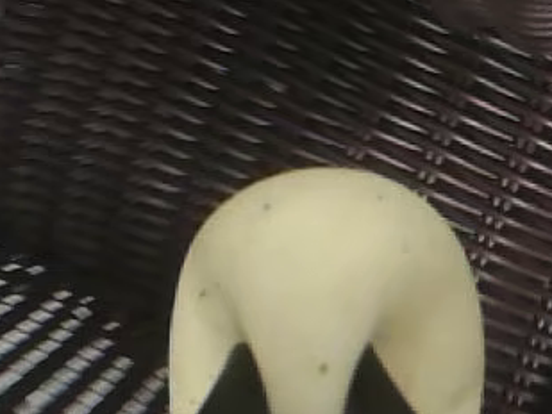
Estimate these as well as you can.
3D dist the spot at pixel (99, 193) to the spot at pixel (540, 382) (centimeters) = 13
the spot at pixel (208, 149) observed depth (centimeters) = 25
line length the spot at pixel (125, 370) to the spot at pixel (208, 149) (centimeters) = 6
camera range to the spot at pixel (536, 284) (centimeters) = 24
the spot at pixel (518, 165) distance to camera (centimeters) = 23
